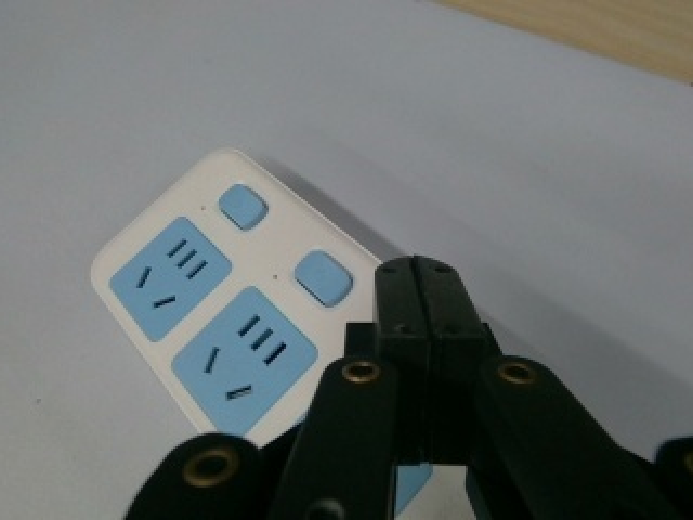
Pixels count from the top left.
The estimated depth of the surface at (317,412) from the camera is 6.4 centimetres.
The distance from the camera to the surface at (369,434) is 5.9 centimetres.
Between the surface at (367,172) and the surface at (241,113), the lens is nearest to the surface at (367,172).
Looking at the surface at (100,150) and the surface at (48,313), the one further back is the surface at (100,150).
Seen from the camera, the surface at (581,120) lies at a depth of 17.4 centimetres.
